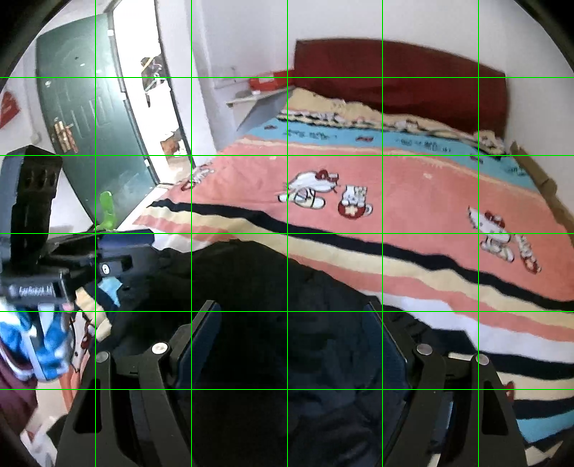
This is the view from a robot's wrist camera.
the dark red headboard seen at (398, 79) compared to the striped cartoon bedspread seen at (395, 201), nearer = striped cartoon bedspread
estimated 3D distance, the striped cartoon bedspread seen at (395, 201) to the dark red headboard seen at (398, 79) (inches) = 42
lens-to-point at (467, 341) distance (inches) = 10
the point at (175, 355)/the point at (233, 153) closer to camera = point at (175, 355)
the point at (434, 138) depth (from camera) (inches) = 33
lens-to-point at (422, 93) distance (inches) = 37
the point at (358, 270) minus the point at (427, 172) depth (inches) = -9
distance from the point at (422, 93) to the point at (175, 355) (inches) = 61
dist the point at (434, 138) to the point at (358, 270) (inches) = 36
